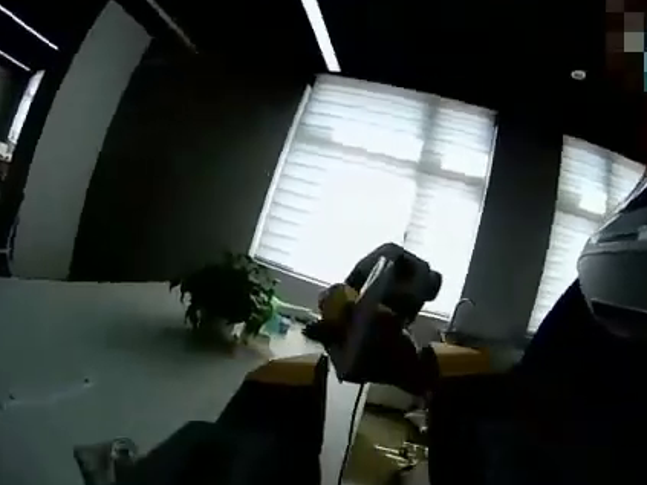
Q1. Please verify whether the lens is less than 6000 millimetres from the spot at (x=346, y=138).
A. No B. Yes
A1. B

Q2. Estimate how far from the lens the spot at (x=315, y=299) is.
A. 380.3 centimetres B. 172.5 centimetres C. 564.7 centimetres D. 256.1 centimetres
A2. D

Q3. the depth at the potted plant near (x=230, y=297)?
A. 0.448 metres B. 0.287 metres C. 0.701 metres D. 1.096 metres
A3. D

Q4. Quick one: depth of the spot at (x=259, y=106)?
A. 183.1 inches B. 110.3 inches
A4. B

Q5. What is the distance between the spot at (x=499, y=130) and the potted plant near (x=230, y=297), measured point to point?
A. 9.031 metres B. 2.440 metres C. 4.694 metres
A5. B

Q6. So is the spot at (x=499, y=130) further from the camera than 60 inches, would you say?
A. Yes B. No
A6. A

